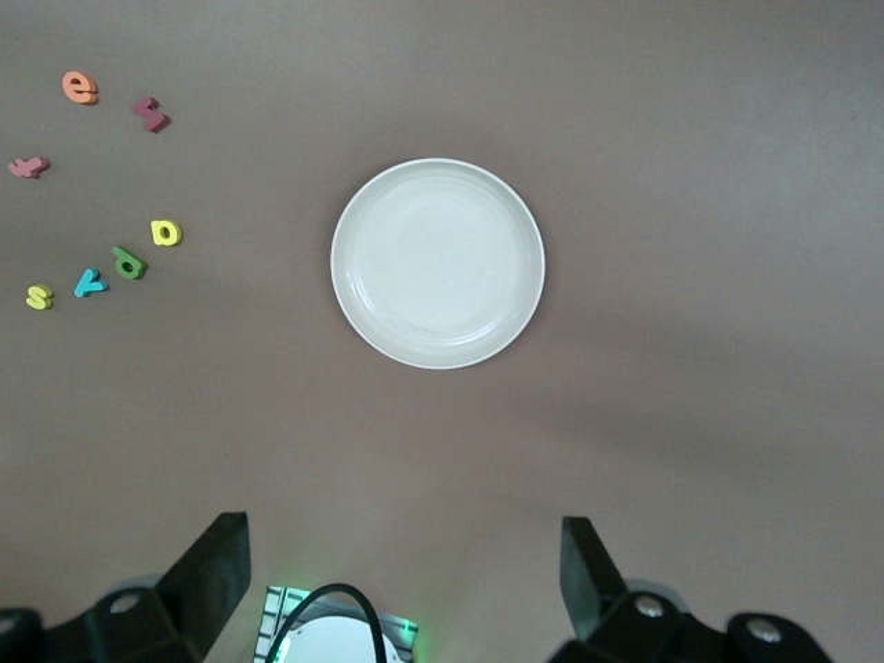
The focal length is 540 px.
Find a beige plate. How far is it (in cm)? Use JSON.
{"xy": [438, 263], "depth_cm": 51.3}
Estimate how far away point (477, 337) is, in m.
0.529
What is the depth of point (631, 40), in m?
0.444
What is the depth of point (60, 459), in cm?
62.3
